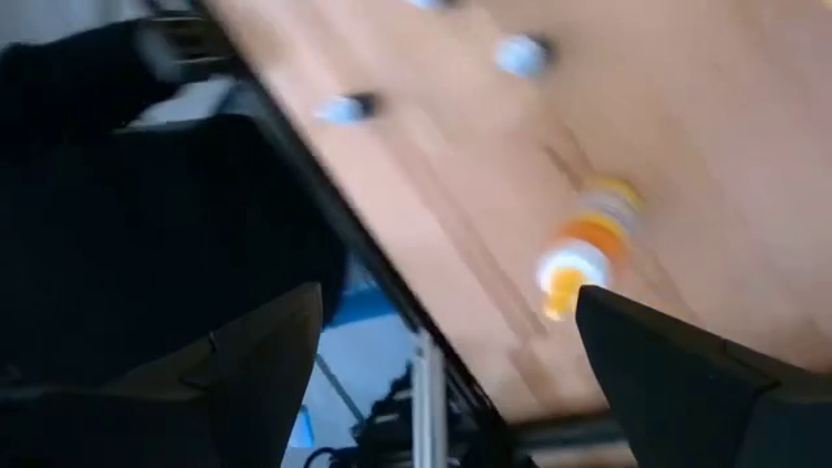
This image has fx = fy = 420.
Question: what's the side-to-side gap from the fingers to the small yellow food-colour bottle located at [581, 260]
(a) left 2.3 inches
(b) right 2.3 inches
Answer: (b) right 2.3 inches

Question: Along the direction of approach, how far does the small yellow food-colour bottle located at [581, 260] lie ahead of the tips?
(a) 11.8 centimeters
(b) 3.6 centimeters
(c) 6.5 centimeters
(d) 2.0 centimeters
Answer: (c) 6.5 centimeters

